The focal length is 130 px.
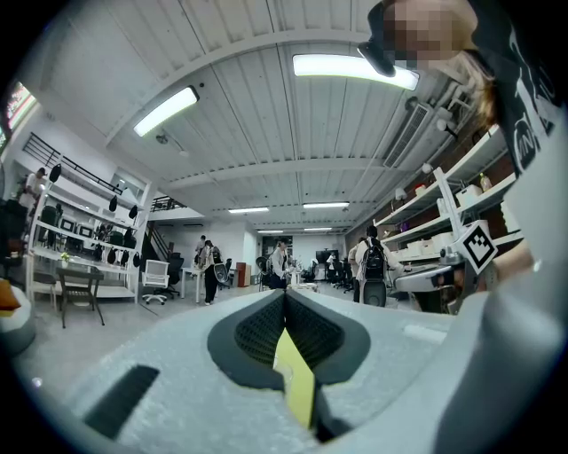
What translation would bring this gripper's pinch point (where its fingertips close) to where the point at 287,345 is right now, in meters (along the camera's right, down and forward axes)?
(0.000, 0.317, 0.215)

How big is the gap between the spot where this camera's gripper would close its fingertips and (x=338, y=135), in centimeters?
246.4

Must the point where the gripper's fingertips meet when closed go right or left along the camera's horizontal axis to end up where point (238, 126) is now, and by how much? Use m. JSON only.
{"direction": "left", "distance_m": 0.717}

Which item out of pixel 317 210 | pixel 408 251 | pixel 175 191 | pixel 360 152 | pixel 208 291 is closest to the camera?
pixel 408 251

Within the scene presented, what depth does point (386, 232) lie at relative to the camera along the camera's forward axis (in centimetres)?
265.1

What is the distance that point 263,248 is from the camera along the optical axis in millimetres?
5395

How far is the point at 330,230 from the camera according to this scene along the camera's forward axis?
204.97 inches

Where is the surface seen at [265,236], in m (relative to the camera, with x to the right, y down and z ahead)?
(-0.764, 0.513, 5.430)

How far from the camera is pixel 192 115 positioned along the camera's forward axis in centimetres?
142.2

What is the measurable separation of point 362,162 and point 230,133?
244.8 cm

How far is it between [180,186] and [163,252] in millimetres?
4103

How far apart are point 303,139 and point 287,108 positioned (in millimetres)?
611

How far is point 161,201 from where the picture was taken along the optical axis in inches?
189.55

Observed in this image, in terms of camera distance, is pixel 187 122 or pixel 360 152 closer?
pixel 187 122

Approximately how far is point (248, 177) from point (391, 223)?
3.633 m

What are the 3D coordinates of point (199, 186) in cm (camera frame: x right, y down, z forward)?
(-236.1, -103.3, 328.7)

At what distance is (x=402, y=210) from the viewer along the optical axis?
1.993 metres

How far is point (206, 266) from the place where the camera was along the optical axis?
2.832 metres

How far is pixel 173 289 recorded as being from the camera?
2748 millimetres

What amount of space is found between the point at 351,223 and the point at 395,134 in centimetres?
381.0

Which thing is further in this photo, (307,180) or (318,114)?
(307,180)

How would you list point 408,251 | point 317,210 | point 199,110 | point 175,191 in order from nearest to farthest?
point 199,110, point 408,251, point 175,191, point 317,210

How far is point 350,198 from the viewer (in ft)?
12.426

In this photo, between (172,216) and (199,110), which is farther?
(172,216)

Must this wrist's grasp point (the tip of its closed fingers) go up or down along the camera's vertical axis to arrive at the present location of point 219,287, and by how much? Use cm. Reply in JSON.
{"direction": "down", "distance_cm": 233.3}

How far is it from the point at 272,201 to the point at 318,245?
251.3 centimetres

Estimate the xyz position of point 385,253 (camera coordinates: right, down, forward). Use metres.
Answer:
(1.467, 0.427, 1.655)
